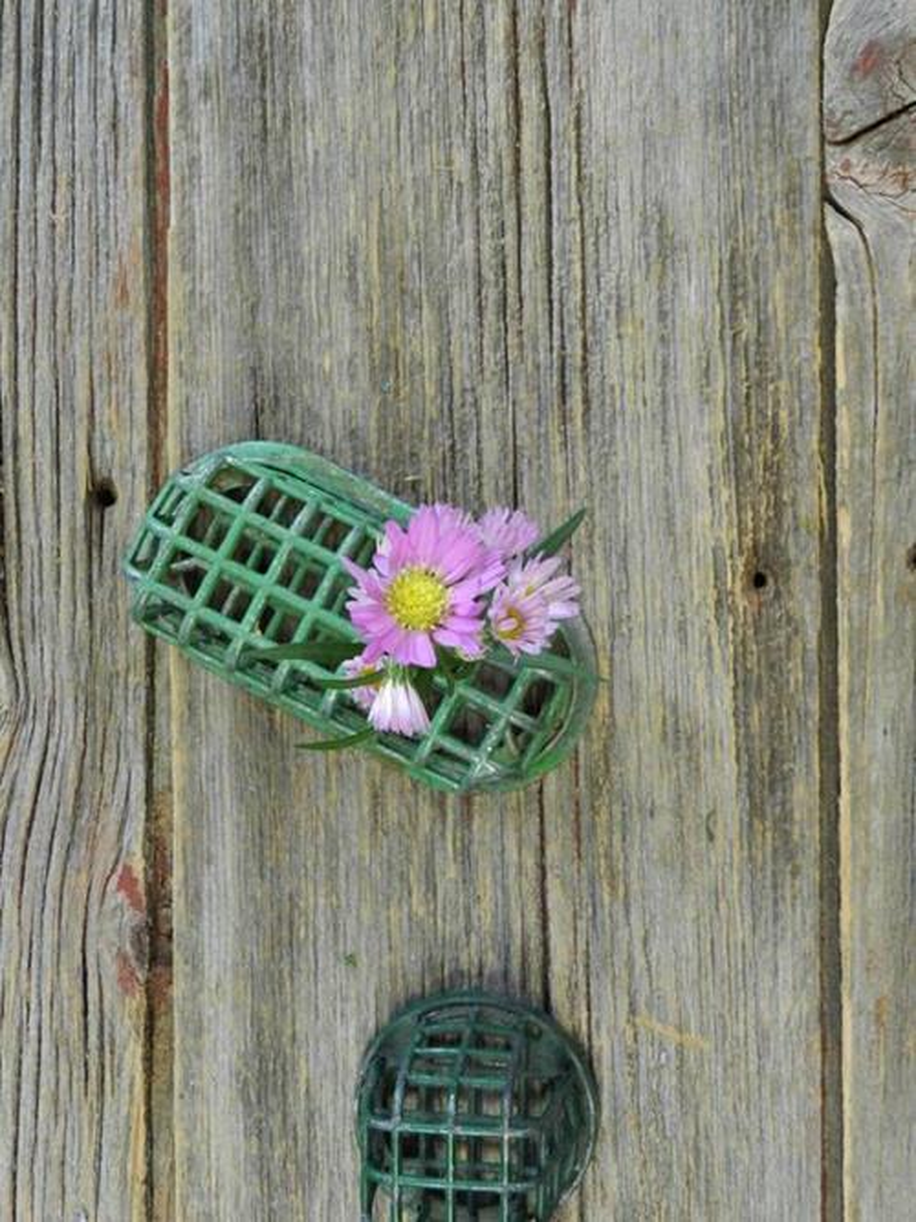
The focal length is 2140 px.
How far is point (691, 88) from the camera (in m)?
0.495
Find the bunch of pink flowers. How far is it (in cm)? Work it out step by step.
Position in the image: (449, 603)
Opposite edges: (339, 684), (579, 513)
Span in pixels = √((579 − 339)² + (684 − 513)²) = 295 px
Real span ≈ 6.0 cm
Depth = focal length × real span ÷ span in pixels = 2140 × 6.0 ÷ 295 = 43.5 cm
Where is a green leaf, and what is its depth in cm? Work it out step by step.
Position in the image: (314, 653)
Opposite edges: (259, 653), (363, 647)
Span in pixels = √((363 − 259)² + (653 − 647)²) = 104 px
Real span ≈ 2.2 cm
Depth = focal length × real span ÷ span in pixels = 2140 × 2.2 ÷ 104 = 45.3 cm
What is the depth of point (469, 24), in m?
0.502
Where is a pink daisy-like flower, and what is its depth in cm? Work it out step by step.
Position in the image: (424, 589)
Opposite edges: (369, 664), (469, 519)
Span in pixels = √((469 − 369)² + (664 − 519)²) = 176 px
Real span ≈ 3.5 cm
Depth = focal length × real span ÷ span in pixels = 2140 × 3.5 ÷ 176 = 42.6 cm
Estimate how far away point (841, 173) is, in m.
0.490
